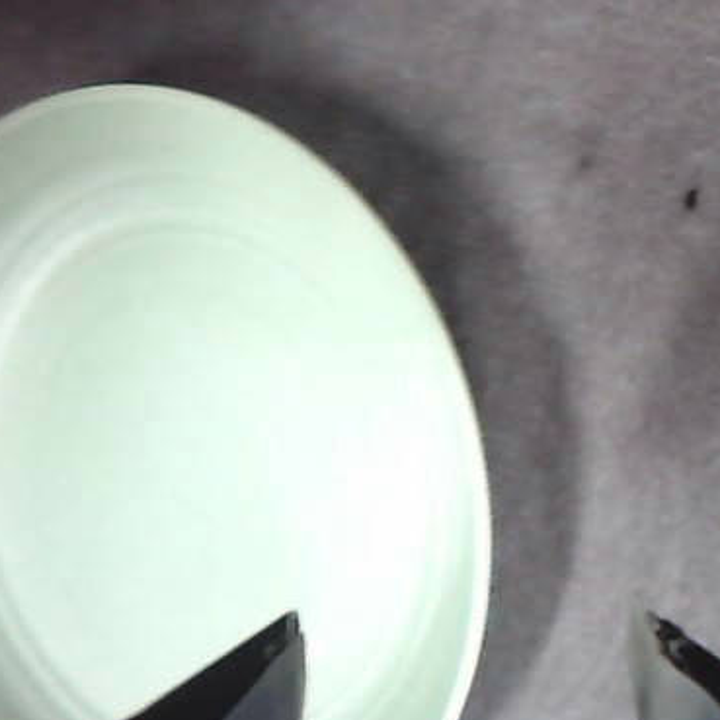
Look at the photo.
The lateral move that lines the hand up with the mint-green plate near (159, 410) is 8 centimeters to the left.
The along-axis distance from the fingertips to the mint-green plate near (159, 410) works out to 11 centimeters.
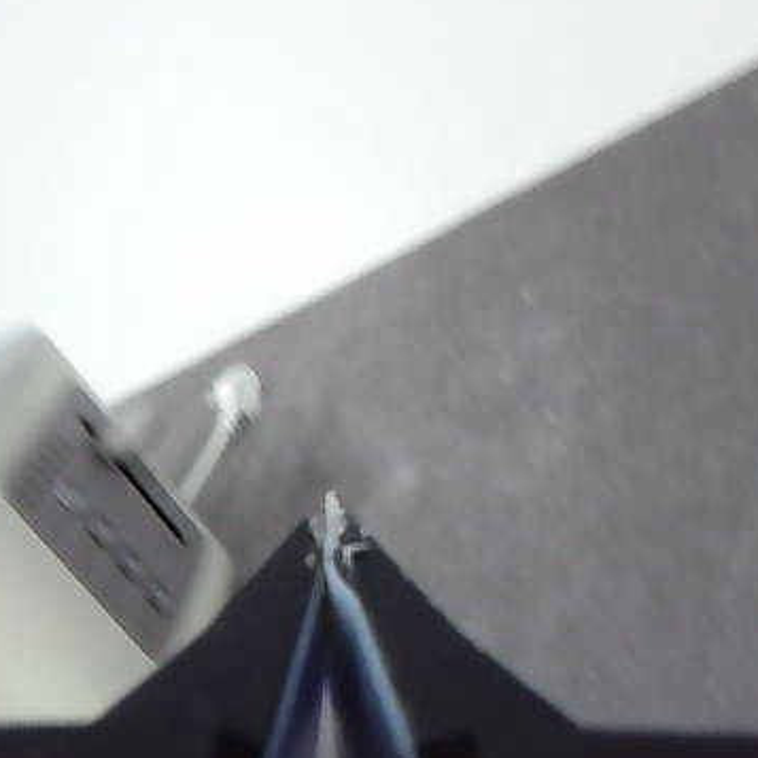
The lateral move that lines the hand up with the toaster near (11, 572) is 13 centimeters to the left.
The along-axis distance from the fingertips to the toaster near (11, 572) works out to 22 centimeters.
